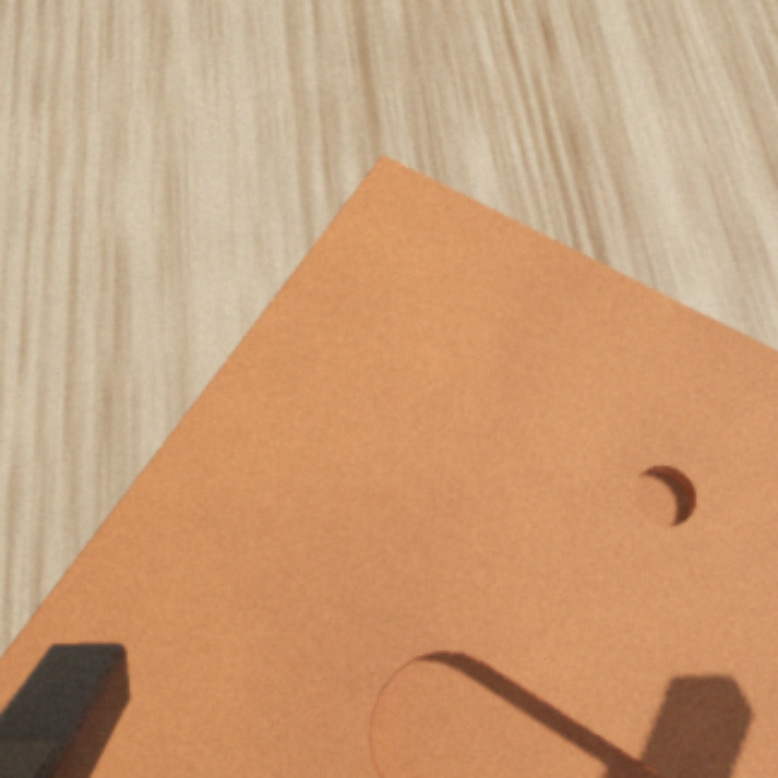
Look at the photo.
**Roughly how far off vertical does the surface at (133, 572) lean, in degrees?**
90

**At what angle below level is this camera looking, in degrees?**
69

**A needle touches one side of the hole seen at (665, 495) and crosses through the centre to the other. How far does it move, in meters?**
0.01

